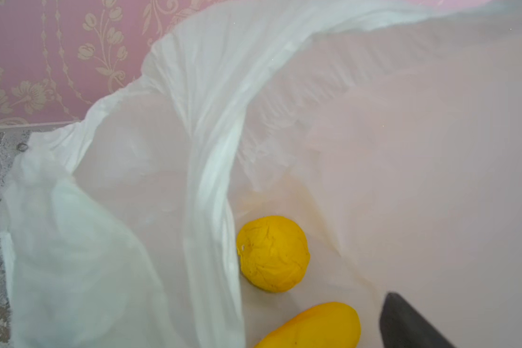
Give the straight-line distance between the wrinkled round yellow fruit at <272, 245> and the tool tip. 188 millimeters
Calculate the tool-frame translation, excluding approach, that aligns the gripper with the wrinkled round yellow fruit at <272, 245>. 30 millimeters to the right and 117 millimeters down
